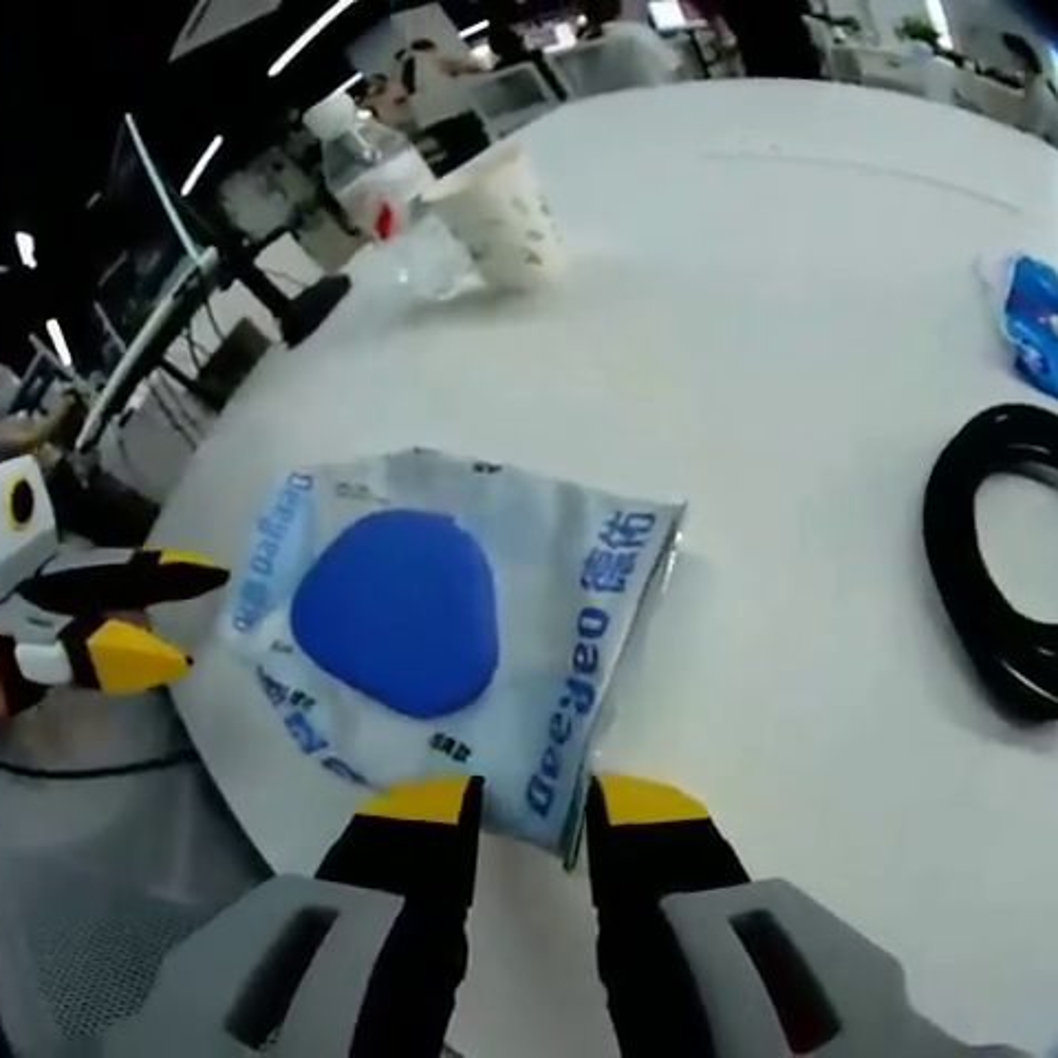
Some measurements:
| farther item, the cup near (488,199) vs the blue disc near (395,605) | the cup |
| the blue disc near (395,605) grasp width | 7.0 centimetres |
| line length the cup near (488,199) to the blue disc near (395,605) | 20.6 centimetres |
